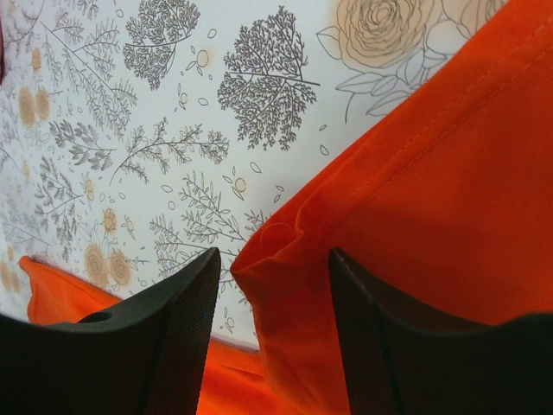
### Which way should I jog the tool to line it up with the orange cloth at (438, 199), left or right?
Right.

